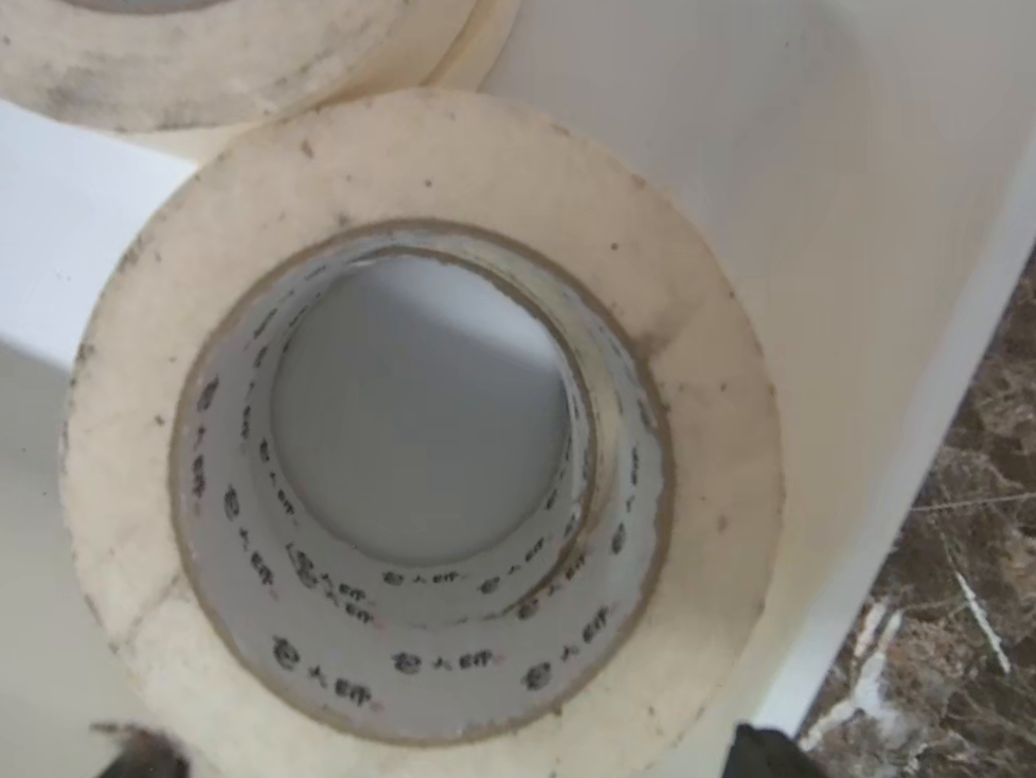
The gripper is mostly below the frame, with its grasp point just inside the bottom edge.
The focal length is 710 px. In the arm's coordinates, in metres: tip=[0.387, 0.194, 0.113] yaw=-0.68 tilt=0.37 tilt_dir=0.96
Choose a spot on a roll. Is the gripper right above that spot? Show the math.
Roll: pixel (450, 697)
Spot straight below the gripper: (471, 528)
Offset right in the picture ≈ -0.003 m
Offset up in the picture ≈ -0.009 m
Picture right, in the arm's axes = (cos(yaw), sin(yaw)) = (cos(-0.68), sin(-0.68)) = (0.778, -0.629)
Picture up, in the arm's axes = (-sin(yaw), cos(yaw)) = (0.629, 0.778)
Move = offset right * picture right + offset up * picture up = -0.003 * (0.778, -0.629) + (-0.009) * (0.629, 0.778) = (-0.008, -0.005) m
Target = tip + move = (0.387, 0.194) + (-0.008, -0.005) = (0.379, 0.189) m
Length of the move = sqrt((-0.008)^2 + (-0.005)^2) = 0.009 m
Lined up (within 0.02 m)? 0.009 < 0.02, so yes
